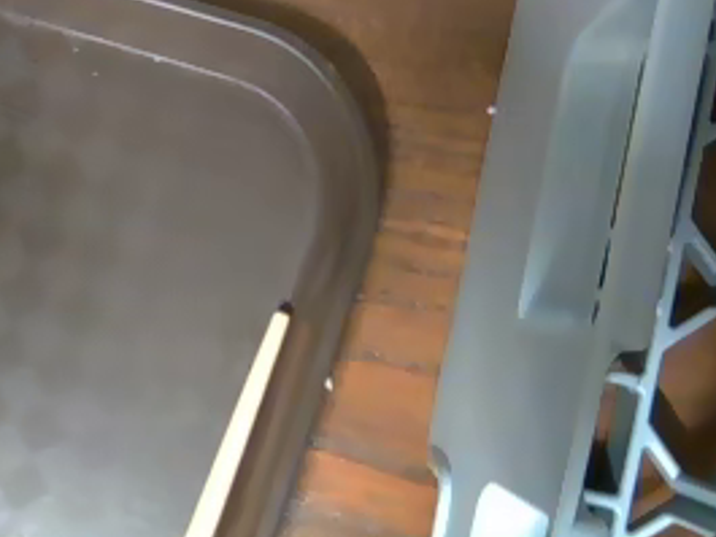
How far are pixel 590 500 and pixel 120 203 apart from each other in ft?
0.49

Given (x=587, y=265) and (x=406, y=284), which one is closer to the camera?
(x=587, y=265)

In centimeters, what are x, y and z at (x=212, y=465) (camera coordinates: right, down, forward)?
(-4.0, 5.4, 23.7)

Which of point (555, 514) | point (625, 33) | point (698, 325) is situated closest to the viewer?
point (555, 514)

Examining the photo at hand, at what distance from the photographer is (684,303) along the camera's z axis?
9.29 inches

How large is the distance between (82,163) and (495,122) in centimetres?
11.3

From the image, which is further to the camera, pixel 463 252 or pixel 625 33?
pixel 463 252

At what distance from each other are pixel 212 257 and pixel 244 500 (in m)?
0.07

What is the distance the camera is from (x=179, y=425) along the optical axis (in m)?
0.24

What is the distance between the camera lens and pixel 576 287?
6.43 inches

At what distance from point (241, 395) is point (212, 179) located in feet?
0.20

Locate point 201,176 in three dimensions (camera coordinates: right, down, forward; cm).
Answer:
(-4.4, -2.6, 24.3)

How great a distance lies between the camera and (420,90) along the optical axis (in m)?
0.25

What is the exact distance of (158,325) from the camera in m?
0.24

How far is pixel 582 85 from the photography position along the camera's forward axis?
181 mm

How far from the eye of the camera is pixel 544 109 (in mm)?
200

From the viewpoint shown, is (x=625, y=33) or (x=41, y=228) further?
(x=41, y=228)

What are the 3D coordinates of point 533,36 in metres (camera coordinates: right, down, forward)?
(0.041, -0.056, 0.227)

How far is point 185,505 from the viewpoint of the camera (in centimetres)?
23.5

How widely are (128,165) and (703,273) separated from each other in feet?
0.50

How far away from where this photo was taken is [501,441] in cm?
18.1

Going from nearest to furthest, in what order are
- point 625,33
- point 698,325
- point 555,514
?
point 555,514 → point 625,33 → point 698,325

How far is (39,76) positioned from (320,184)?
3.37 inches
